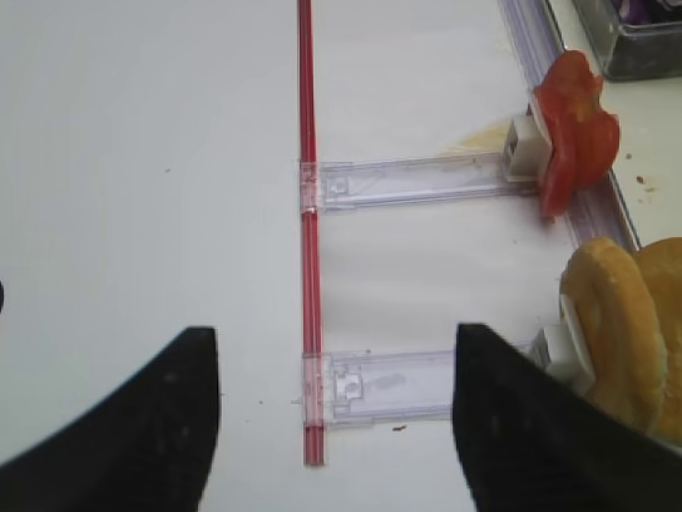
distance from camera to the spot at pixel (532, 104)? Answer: The depth is 37.7 centimeters.
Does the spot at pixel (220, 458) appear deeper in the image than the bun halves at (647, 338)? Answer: yes
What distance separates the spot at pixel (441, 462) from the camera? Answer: Roughly 31.7 centimeters.
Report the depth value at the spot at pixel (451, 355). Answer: 34.4 centimeters.
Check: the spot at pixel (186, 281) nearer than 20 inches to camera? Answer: yes
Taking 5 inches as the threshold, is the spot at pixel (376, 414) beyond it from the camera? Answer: yes
